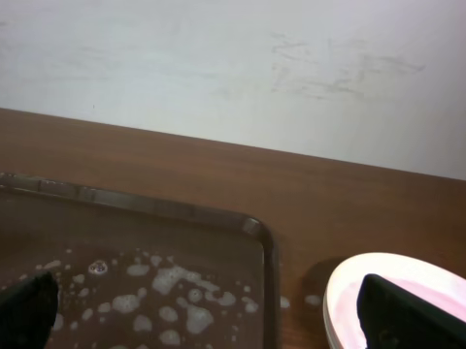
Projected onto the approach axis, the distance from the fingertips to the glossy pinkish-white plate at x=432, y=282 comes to 17 centimetres.
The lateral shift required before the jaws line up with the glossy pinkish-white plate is 23 centimetres to the right.
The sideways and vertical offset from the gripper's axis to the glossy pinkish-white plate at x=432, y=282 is 23 centimetres to the right and 16 centimetres down.
